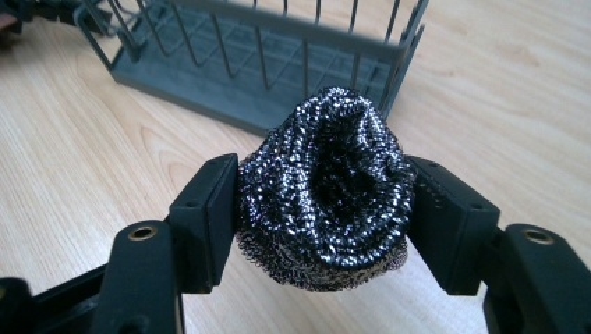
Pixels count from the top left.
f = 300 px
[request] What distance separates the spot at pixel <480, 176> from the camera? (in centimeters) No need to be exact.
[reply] 21 cm
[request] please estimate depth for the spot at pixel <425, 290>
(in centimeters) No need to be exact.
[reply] 17 cm
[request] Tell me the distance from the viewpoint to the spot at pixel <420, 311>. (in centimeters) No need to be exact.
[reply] 16 cm
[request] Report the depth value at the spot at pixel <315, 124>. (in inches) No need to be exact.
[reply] 3 in
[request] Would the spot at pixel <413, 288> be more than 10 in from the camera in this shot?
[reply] no
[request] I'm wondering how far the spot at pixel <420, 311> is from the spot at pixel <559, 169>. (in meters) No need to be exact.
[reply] 0.14 m
